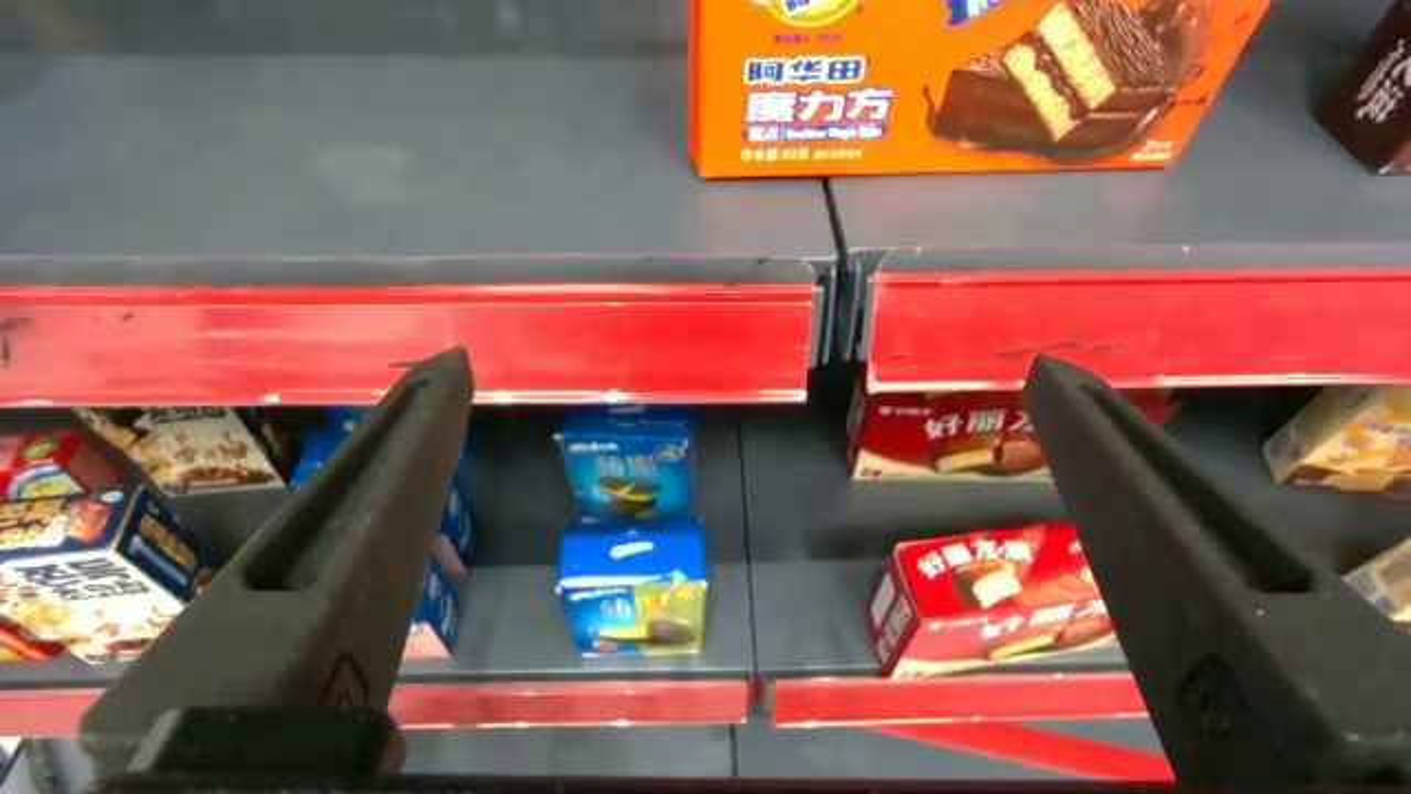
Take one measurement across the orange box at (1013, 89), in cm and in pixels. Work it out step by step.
Actual size ≈ 17.6 cm
Endpoints: (691, 89), (1218, 89)
Apparent size = 1218 - 691 = 527 px
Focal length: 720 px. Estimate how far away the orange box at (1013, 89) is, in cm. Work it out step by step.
Distance from the camera = focal length × actual size / apparent size = 720 × 17.6 / 527 = 24.0 cm
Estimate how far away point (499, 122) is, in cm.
28.6
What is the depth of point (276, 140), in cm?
27.8
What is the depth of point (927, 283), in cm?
23.0
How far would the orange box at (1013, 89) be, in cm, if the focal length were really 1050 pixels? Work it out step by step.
Distance from the camera = focal length × actual size / apparent size = 1050 × 17.6 / 527 = 35.1 cm
